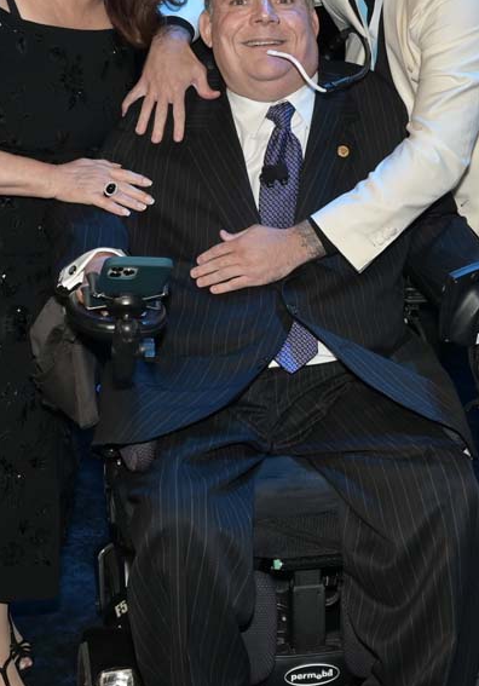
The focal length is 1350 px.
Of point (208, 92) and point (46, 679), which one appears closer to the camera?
point (208, 92)

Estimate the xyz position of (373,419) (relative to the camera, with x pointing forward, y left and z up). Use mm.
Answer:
(2109, -208, -118)

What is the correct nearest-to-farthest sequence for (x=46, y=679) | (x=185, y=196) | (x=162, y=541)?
(x=162, y=541), (x=185, y=196), (x=46, y=679)

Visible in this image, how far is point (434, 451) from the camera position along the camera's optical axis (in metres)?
2.00

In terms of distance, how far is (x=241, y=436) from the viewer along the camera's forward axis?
208cm

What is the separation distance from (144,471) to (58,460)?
605mm

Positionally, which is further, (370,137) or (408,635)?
(370,137)

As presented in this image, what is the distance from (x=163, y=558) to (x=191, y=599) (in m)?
0.07

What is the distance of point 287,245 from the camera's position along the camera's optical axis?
212cm

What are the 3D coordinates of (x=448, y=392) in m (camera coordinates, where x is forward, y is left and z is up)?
(2.11, -0.33, -0.08)

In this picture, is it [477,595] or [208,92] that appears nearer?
[477,595]

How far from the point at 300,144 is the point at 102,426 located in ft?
1.99

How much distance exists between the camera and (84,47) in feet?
7.75

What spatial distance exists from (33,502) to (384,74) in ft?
3.33

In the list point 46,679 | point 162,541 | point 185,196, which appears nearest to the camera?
point 162,541

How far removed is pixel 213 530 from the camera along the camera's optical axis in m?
1.88

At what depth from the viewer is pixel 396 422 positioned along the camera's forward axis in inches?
82.3

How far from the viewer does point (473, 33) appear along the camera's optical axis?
2112mm

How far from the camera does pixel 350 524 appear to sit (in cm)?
197

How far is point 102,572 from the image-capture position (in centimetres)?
244

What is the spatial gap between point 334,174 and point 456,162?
228 mm

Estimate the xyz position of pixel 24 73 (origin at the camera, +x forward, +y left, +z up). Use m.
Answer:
(2.30, 0.37, 0.46)

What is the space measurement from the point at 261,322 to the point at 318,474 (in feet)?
0.92
